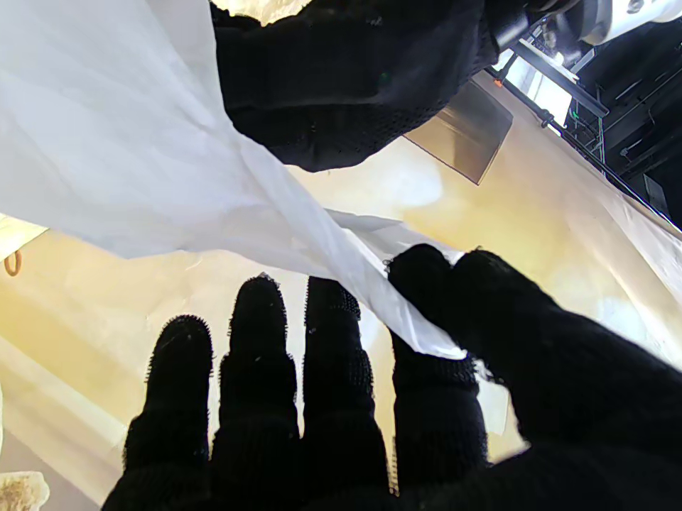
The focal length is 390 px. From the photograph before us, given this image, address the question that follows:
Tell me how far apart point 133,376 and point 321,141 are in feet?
1.190

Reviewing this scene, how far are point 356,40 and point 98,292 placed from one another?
42.8 centimetres

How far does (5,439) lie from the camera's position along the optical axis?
33.9 cm

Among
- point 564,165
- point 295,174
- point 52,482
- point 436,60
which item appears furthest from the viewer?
point 564,165

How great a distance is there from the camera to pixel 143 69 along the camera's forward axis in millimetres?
102

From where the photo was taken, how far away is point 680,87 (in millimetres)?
2319

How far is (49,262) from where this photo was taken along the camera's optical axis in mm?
427

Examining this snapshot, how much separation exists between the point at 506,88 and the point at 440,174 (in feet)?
1.231

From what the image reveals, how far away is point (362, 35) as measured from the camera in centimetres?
11.4

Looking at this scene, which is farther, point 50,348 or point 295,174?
point 295,174

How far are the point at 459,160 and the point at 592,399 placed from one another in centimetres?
68.1

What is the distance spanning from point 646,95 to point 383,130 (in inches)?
131.99

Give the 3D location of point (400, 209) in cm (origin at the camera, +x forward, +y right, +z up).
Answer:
(60.6, 9.4, 7.3)

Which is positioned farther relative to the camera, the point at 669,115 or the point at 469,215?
the point at 669,115

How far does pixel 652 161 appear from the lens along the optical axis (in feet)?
7.592

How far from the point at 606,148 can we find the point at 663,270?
8.104 feet

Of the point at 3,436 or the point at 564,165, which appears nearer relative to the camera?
the point at 3,436

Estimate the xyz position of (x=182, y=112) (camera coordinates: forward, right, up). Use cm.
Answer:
(10.8, -4.3, 3.9)

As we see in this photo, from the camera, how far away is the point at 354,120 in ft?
0.468

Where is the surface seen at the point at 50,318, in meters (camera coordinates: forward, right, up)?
(0.403, -0.292, -0.063)

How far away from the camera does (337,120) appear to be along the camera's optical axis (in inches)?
5.66

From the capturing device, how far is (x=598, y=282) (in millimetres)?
657

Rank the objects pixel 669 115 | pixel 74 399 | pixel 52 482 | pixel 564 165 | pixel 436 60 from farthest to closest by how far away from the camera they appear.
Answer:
pixel 669 115, pixel 564 165, pixel 74 399, pixel 52 482, pixel 436 60
